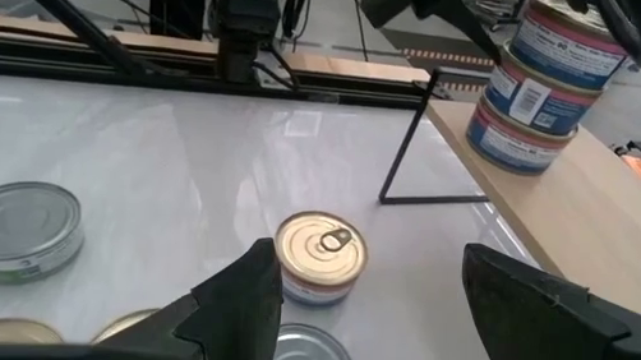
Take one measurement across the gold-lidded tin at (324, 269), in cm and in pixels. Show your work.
Real span ≈ 8.9 cm
Opposite edges: (315, 211), (330, 303)
Span in pixels = √((330 − 315)² + (303 − 211)²) = 93 px
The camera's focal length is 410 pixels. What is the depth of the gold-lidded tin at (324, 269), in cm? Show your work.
Depth = focal length × real span ÷ span in pixels = 410 × 8.9 ÷ 93 = 39.2 cm
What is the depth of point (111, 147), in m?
0.468
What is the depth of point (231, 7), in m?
0.529
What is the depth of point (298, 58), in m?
0.756
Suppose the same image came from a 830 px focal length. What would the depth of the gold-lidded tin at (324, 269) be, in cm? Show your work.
Depth = focal length × real span ÷ span in pixels = 830 × 8.9 ÷ 93 = 79.4 cm
